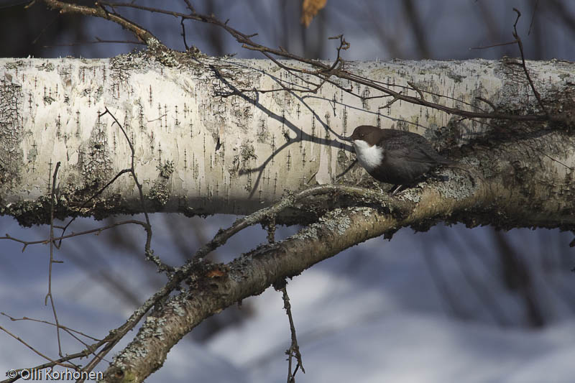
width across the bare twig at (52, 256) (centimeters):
0.4
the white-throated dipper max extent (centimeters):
18.0
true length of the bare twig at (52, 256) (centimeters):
23.7
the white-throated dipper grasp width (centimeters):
8.4
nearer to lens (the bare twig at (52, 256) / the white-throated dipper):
bare twig
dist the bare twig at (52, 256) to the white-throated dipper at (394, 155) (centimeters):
52.4
